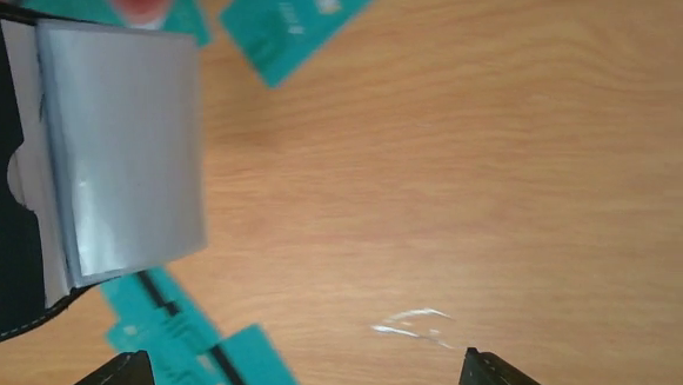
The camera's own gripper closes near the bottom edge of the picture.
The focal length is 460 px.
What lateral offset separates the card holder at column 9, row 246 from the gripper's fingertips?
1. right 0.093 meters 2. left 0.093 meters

2

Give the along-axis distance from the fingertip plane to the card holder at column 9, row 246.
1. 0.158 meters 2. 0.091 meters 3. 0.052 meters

3

